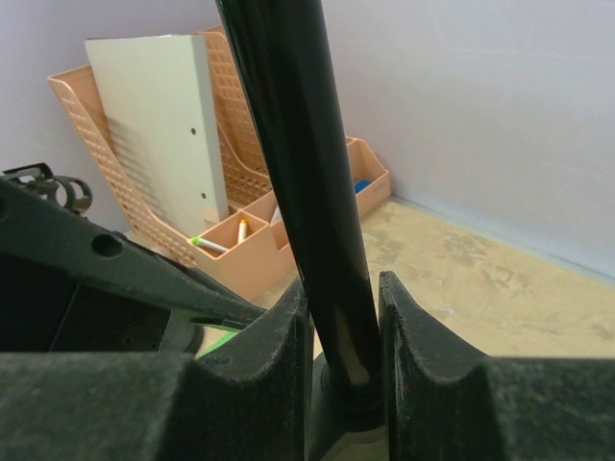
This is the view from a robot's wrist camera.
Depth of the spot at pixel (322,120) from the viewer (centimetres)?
The camera is 8.4 cm from the spot at pixel (322,120).
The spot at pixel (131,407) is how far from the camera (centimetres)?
Approximately 3.4 cm.
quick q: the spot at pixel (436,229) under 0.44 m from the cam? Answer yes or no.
No.
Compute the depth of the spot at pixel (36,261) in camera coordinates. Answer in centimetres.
Depth: 14.1 cm.
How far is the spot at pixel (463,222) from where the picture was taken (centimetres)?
I'd estimate 61.6 cm.
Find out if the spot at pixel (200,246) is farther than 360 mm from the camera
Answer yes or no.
Yes.
